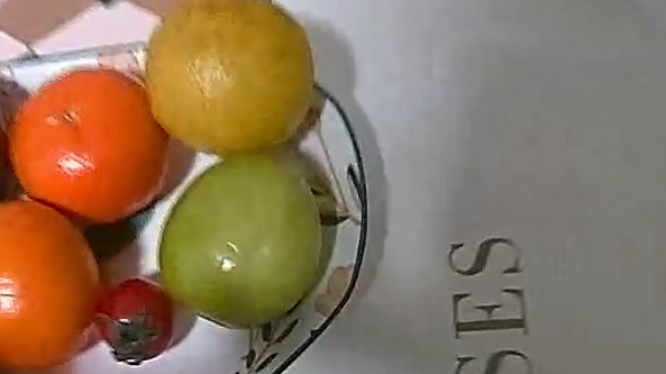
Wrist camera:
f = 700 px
### For moving the large yellow citrus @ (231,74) to the plate @ (212,368), state the direction in the image: up or down.
down

### Is the green fruit @ (244,231) too wide for a 10cm grip? Reply YES or NO.
NO

### Should the large yellow citrus go left or right if it is to be horizontally centred in this photo?
right

### The large yellow citrus won't move. To reach it, does the green fruit @ (244,231) go up or down in the image?
up

